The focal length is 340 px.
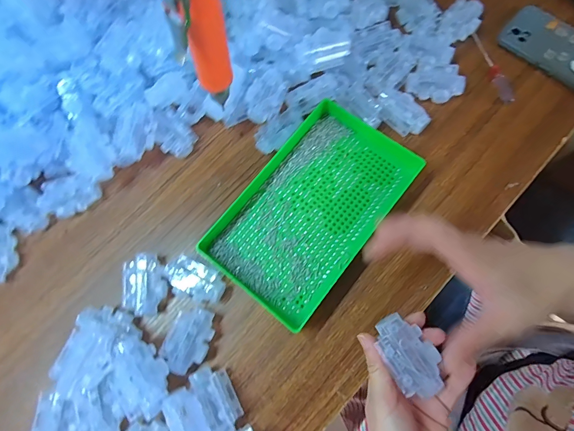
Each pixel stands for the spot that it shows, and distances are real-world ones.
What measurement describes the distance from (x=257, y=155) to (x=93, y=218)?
0.23m

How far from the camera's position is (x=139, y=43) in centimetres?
42.4

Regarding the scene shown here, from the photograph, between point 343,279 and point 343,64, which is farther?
point 343,64

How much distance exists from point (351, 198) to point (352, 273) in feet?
0.30

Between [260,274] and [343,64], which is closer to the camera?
[260,274]

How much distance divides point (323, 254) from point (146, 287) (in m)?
0.20

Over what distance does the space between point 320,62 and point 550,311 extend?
1.155ft

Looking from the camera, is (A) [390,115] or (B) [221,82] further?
(A) [390,115]

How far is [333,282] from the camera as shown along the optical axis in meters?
0.39

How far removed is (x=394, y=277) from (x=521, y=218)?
0.82 m

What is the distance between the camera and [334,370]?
0.38 meters

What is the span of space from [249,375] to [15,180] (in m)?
0.36

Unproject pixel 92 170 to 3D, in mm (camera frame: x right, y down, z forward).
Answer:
(-238, -55, 421)

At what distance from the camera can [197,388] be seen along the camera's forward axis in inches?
13.87

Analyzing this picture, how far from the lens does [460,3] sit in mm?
467

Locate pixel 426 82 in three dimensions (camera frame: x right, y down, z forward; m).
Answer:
(0.179, -0.170, 0.438)

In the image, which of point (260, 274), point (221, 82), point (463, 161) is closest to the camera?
point (221, 82)

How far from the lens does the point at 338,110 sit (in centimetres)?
42.7

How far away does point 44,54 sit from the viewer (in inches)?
16.04

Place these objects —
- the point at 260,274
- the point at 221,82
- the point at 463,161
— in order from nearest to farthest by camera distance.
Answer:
1. the point at 221,82
2. the point at 260,274
3. the point at 463,161

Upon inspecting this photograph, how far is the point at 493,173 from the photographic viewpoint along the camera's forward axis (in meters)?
0.43

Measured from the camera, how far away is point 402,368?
0.30 metres

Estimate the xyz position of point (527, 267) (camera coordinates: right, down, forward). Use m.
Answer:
(0.183, 0.039, 0.261)
